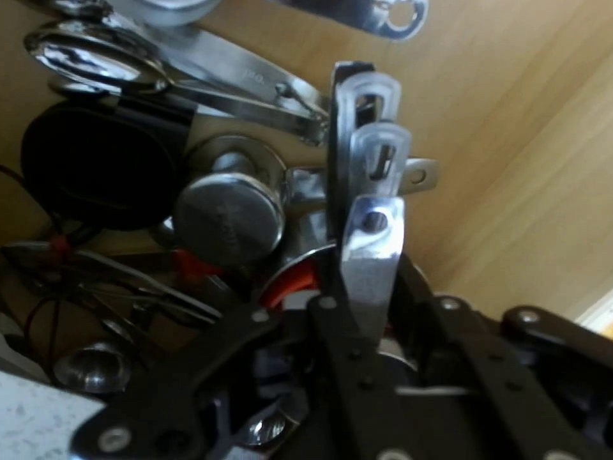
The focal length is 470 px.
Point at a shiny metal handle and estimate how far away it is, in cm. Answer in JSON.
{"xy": [372, 234], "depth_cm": 15.7}
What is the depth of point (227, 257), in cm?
19.9
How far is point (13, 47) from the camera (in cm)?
18.0
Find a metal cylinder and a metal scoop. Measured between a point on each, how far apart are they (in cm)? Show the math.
Metal cylinder: at (228, 217), depth: about 18.8 cm
Metal scoop: at (94, 61), depth: about 17.2 cm
Gap across the image: about 7.4 cm
Depth gap = 18.8 - 17.2 = 1.6 cm
Straight-line distance = sqrt(gap across the image^2 + depth gap^2) = sqrt(7.4^2 + 1.6^2) = 7.6 cm
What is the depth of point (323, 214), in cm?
20.2
